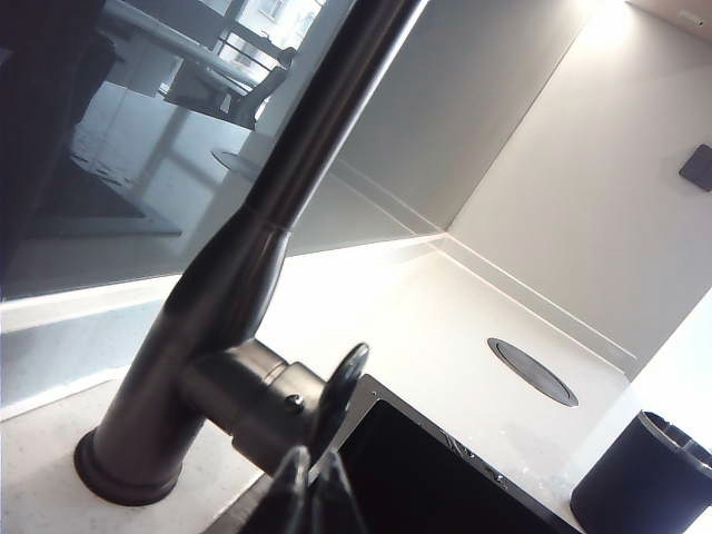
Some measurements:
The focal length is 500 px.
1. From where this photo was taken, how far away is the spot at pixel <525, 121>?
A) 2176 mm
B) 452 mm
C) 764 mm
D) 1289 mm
D
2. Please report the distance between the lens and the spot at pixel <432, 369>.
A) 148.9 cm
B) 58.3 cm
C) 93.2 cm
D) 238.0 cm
B
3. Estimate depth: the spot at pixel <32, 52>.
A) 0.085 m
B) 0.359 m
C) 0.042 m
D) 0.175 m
D
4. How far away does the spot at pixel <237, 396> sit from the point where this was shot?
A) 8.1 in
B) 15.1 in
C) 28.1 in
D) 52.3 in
A
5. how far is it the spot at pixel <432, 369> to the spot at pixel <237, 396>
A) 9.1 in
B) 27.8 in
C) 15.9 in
C
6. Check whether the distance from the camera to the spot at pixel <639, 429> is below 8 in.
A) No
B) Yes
A
